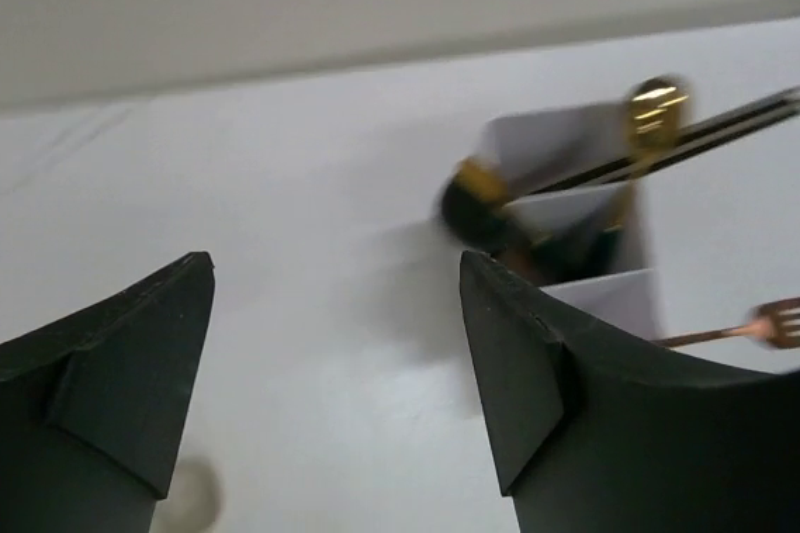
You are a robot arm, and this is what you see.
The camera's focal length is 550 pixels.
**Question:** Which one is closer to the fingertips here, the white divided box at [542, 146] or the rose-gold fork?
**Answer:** The white divided box is nearer.

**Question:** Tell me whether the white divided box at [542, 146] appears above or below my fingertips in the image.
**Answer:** The white divided box at [542, 146] appears above the fingertips in the image.

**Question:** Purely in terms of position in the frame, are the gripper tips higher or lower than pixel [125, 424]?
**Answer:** In the frame, the gripper tips appear higher than pixel [125, 424].

